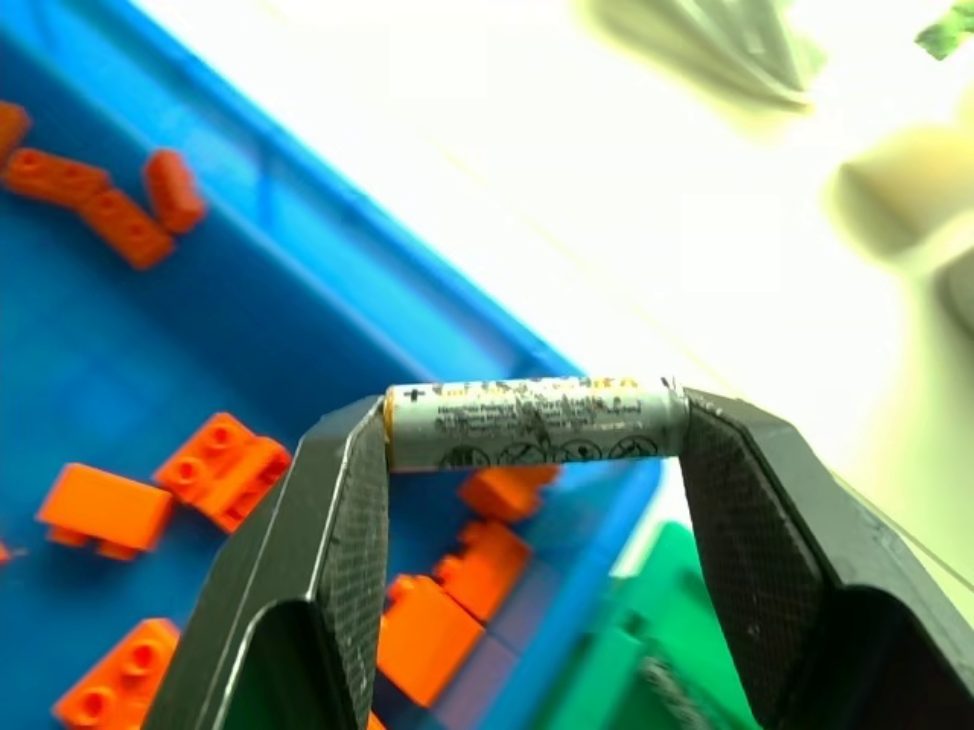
Longest side of the silver-grey battery — how long?
A. 4.7 cm
B. 6.8 cm
C. 3.3 cm
A
What gripper opening do I need for the silver-grey battery?
A. 2.6 cm
B. 8.7 cm
C. 1.4 cm
D. 4.7 cm
C
How far is the silver-grey battery from where the picture was taken?
A. 5.2 cm
B. 1.5 cm
C. 9.6 cm
D. 2.8 cm
C
